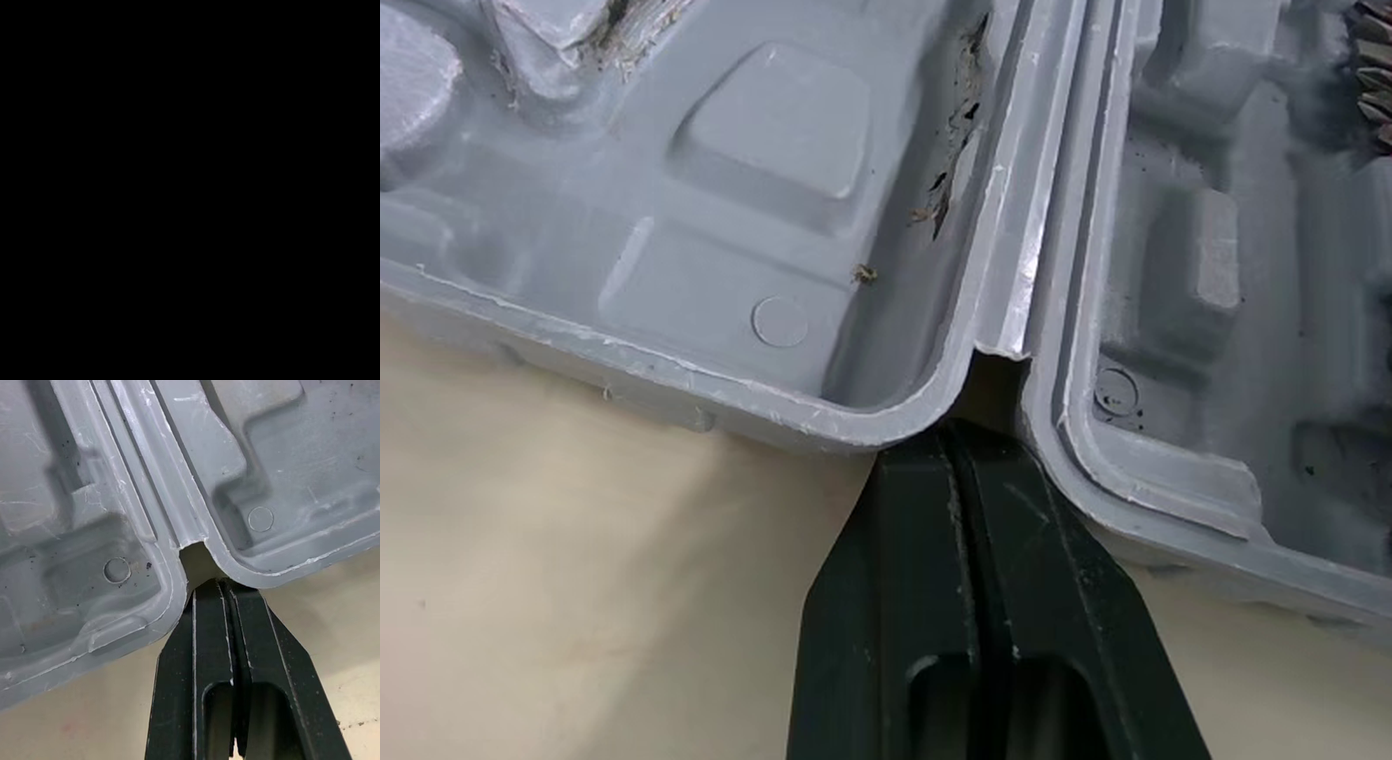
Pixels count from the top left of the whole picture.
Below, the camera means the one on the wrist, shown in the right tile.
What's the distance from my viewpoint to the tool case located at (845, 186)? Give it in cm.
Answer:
10.8 cm
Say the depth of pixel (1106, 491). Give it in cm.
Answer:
7.6 cm
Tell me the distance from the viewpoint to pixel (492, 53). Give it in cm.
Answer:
9.7 cm
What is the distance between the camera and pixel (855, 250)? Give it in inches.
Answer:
4.3 in
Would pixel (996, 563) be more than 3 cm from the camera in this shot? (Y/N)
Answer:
Y
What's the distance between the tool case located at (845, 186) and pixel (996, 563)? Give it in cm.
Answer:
6.8 cm
